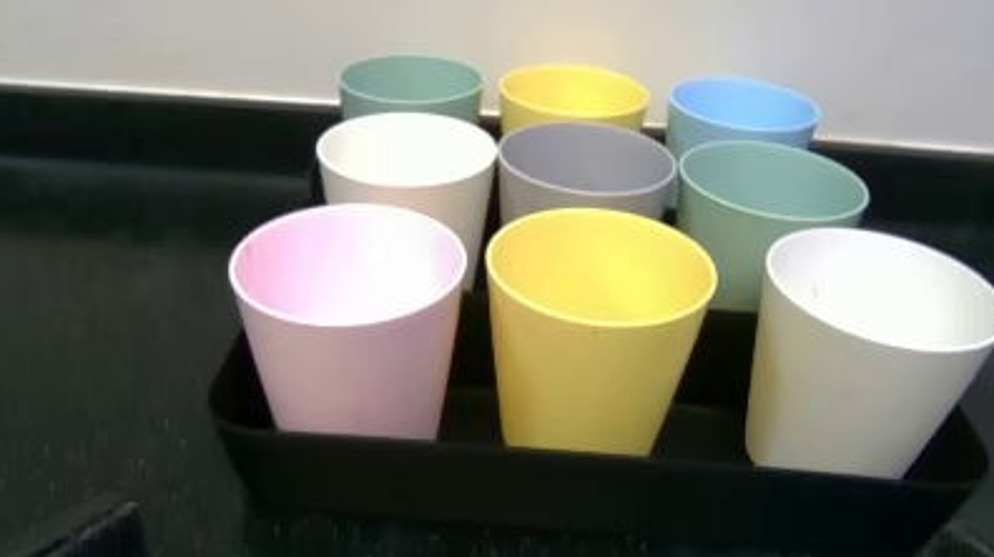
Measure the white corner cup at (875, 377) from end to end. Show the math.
Physical span ≈ 8.9 cm
Opposite edges: (863, 475), (893, 236)
Span in pixels = √((893 - 863)² + (475 - 236)²) = 241 px
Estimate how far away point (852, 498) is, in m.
0.270
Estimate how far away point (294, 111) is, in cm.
48.1
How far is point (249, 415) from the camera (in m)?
0.301
